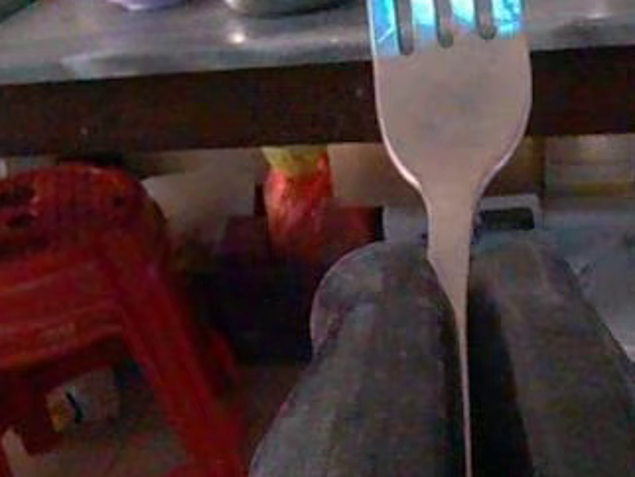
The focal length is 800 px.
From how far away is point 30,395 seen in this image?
1185 millimetres

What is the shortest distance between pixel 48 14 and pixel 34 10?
3.3 centimetres

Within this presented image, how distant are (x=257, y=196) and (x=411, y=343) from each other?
4.298 ft

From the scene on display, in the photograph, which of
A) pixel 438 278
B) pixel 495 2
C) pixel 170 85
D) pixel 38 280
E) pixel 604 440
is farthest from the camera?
pixel 38 280

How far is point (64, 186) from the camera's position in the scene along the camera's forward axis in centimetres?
99.7

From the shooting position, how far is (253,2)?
59.0 cm

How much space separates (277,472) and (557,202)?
1073 mm

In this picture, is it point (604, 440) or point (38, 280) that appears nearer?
point (604, 440)

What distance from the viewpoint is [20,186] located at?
1.015 m

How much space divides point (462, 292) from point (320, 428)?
3.2 centimetres

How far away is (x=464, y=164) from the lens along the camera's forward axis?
0.105 metres

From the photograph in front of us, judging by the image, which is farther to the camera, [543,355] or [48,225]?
[48,225]

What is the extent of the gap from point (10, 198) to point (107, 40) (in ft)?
1.473

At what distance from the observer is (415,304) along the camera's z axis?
0.255ft

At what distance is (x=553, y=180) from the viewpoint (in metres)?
1.094

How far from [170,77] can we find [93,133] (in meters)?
0.092

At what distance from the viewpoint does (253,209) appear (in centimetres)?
136.4

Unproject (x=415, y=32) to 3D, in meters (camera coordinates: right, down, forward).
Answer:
(0.014, -0.029, 0.113)

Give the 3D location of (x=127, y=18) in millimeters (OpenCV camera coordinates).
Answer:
(-155, -179, 663)

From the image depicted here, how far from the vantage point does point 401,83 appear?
0.111m

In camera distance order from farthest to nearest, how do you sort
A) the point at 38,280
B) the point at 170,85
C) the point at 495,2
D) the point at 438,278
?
the point at 38,280, the point at 170,85, the point at 495,2, the point at 438,278

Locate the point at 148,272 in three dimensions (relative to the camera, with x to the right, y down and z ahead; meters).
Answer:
(-0.190, 0.039, 0.909)
